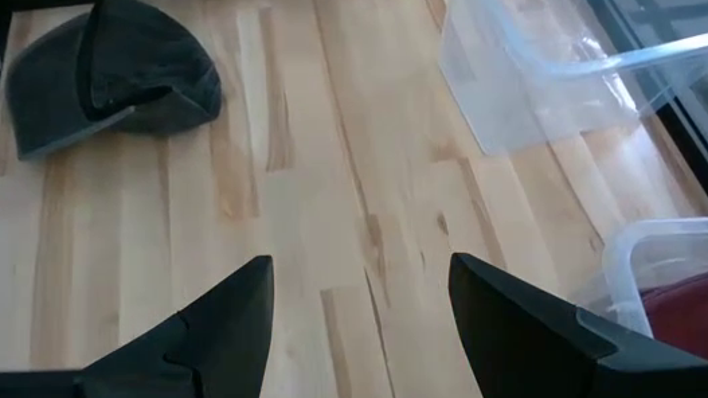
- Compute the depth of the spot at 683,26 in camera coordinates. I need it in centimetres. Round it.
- ~49 cm
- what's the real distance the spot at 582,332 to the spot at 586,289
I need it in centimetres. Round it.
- ~39 cm
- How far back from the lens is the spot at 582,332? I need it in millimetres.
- ~67 mm
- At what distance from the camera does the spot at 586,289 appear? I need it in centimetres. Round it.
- ~41 cm
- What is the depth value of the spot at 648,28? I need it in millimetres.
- ~534 mm
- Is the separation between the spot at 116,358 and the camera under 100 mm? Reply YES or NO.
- YES
